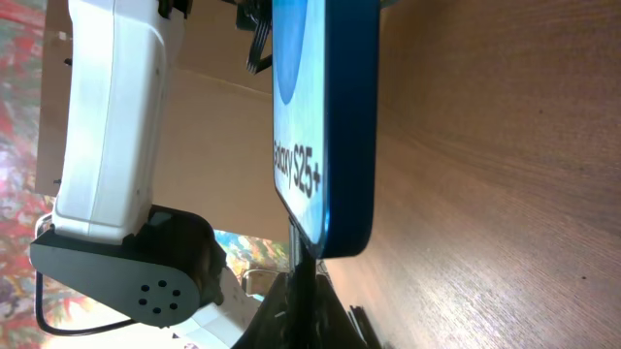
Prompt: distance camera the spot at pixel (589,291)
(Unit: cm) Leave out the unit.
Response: 24.1

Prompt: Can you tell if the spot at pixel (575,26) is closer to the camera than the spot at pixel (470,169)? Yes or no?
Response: Yes.

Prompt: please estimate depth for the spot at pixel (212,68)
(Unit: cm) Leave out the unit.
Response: 78.1

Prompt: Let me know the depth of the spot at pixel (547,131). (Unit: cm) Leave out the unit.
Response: 30.2

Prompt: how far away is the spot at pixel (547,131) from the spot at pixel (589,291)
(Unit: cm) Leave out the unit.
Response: 14.6

